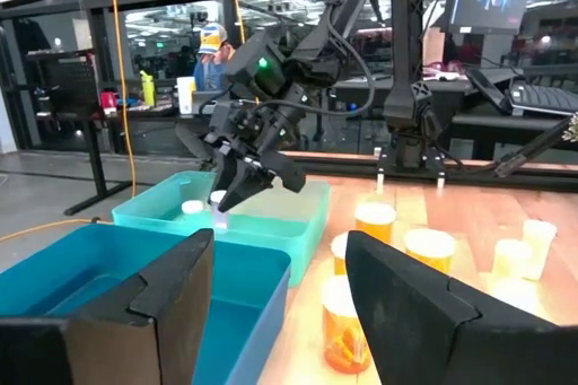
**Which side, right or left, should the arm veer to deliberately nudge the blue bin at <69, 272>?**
left

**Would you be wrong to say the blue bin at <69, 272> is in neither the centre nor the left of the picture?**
yes

